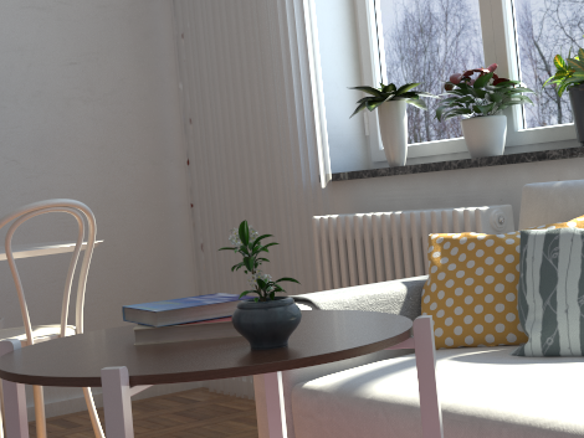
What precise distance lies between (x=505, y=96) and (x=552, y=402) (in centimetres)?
184

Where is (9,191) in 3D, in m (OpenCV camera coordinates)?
(-1.22, -0.12, 4.72)

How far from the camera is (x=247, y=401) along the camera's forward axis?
4.76 m

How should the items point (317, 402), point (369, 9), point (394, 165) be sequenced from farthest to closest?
1. point (369, 9)
2. point (394, 165)
3. point (317, 402)

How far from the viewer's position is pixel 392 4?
14.1 ft

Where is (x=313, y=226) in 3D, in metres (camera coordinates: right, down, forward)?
(0.08, 0.03, 4.04)

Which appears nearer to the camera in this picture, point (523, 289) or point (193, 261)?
point (523, 289)

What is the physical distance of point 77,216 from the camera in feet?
10.7

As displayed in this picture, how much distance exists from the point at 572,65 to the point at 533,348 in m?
1.08

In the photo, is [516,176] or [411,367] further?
[516,176]

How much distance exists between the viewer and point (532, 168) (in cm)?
345

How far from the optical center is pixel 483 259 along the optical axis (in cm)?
277

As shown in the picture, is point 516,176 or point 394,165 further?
point 394,165

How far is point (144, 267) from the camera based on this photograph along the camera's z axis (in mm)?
5083

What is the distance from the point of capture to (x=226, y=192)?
15.7 feet

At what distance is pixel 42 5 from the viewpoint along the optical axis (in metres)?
4.83

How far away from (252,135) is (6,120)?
1.08 meters

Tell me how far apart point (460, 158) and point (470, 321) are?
55.6 inches

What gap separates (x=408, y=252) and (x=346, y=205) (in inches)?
25.3

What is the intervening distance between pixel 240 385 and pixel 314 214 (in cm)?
100

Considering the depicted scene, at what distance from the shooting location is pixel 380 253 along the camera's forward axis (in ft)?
12.3

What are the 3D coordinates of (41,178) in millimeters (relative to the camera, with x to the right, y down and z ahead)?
(-1101, -180, 4806)

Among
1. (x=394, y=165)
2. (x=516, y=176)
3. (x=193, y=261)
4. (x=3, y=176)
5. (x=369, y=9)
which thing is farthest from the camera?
(x=193, y=261)
